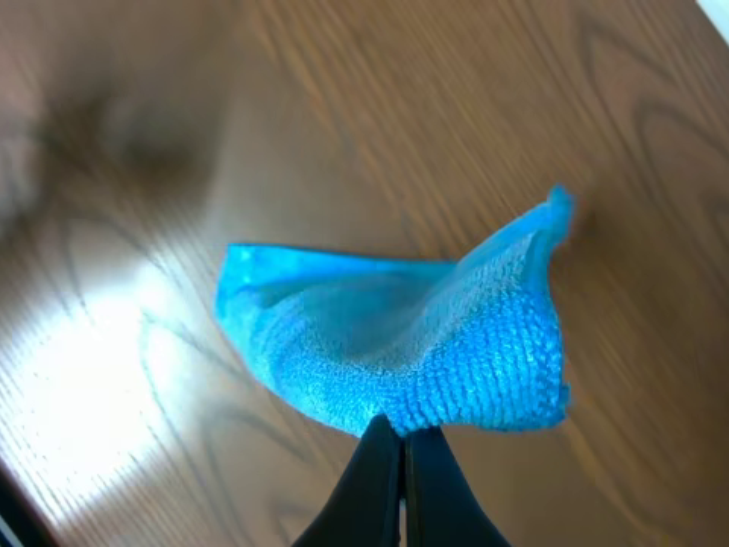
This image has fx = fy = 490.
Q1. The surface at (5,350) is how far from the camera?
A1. approximately 424 mm

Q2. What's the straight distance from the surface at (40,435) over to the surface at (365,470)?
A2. approximately 452 mm

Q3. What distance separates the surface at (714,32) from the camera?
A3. approximately 432 mm

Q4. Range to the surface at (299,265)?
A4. approximately 424 mm

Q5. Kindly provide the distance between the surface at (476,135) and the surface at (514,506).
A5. approximately 326 mm

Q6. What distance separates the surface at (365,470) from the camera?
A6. approximately 73 mm

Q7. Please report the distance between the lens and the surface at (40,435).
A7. approximately 422 mm

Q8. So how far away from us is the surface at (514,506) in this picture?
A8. approximately 419 mm

